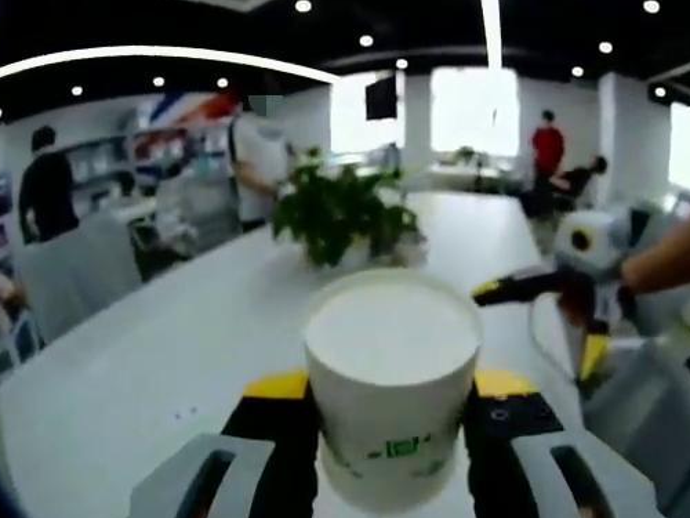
Which sits in front relative to the camera, the spot at (587, 87) or the spot at (377, 118)? Answer: spot at (377, 118)
I need to know: is the spot at (353, 93) over 9 metres from the camera? Answer: No.
which is nearer, the spot at (356, 90) or the spot at (573, 116) Answer: spot at (573, 116)
Is the spot at (363, 381) in excess of 0.1 metres from the lens? Answer: No.
What distance is there between the spot at (353, 93) and the spot at (509, 181) (m)? No need to be exact. Digits only. Answer: 3.9
How far away from the viewer does the spot at (509, 181) sit (m)? No need to be exact. Digits only. Answer: 2.9
How far apart, point to point, are the spot at (363, 381) and the spot at (377, 118) (m)? No need to be exact. Digits only. Answer: 2.3
